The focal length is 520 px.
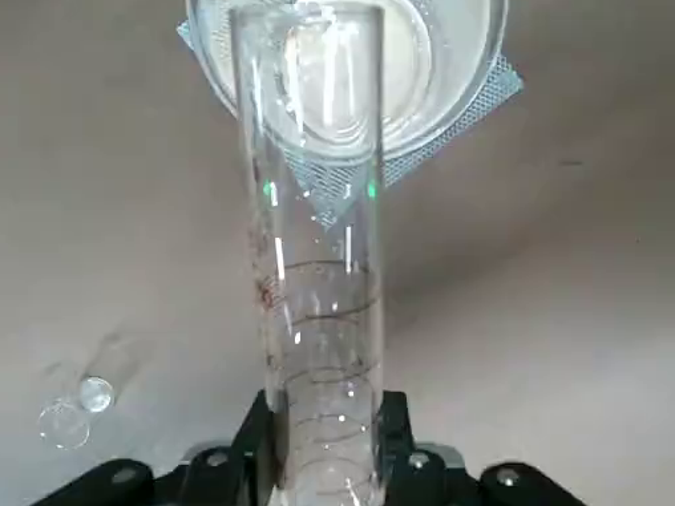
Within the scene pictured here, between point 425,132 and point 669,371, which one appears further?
point 669,371

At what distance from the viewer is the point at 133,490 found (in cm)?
10.2

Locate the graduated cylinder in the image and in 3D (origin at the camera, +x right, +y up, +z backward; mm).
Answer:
(320, 324), at (-4, -18, -131)

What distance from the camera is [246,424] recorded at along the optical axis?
5.07 inches

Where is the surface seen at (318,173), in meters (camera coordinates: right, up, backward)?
(-0.004, 0.019, -0.121)

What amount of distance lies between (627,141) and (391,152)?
230 millimetres

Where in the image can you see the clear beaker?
(348, 44)

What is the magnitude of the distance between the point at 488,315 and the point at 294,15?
0.352 metres

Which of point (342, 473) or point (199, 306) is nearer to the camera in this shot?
point (342, 473)

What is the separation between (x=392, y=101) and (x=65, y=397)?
37.3 cm

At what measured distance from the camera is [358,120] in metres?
0.118

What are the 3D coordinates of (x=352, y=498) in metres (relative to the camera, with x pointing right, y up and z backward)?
(0.004, -0.069, -0.143)

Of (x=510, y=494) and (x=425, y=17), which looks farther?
(x=425, y=17)

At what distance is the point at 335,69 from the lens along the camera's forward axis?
11.4 cm

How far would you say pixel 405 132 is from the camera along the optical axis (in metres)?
0.267

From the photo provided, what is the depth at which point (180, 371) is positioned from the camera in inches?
17.15

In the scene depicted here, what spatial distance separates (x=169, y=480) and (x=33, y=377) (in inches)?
15.65

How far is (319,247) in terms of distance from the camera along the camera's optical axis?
126 mm

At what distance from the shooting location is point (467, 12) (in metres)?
0.251
